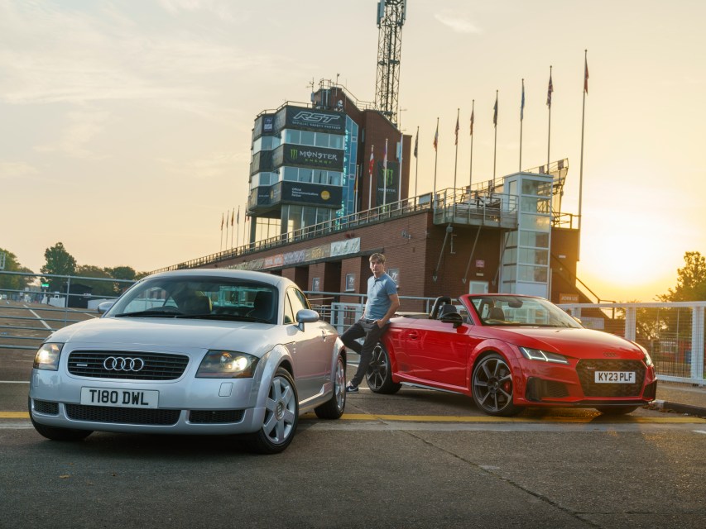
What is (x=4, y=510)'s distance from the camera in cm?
431

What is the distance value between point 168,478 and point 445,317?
17.9 ft

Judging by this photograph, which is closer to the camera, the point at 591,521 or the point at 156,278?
the point at 591,521

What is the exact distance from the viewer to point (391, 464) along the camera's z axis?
6.10 m

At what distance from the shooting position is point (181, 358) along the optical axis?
5.97 m

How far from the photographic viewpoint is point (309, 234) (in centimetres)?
5855

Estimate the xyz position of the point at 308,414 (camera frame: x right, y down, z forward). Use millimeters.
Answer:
(-481, 1615, 9032)

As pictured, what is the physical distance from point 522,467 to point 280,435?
1838 millimetres

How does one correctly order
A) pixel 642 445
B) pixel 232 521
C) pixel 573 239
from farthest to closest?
1. pixel 573 239
2. pixel 642 445
3. pixel 232 521

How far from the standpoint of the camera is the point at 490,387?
9398 millimetres

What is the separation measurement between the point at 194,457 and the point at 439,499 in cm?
203

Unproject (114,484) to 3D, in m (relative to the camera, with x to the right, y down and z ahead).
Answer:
(-1.44, 1.33, 5.05)

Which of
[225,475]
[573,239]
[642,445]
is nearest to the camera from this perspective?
[225,475]

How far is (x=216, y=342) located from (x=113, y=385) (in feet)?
2.56

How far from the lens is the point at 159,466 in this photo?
5.71 m

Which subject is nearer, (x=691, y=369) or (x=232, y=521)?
(x=232, y=521)

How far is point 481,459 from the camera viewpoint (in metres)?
6.42

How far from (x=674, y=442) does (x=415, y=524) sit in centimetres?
433

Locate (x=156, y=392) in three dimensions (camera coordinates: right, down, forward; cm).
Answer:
(-137, 90, 586)

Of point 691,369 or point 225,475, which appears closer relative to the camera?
point 225,475

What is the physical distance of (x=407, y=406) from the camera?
1013 cm

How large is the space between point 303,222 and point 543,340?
65.6 meters

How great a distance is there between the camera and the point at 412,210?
41938mm
